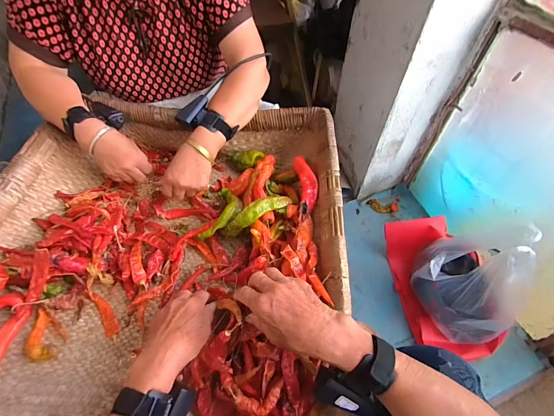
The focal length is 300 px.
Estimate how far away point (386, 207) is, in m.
1.07
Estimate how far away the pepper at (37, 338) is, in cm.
43.6
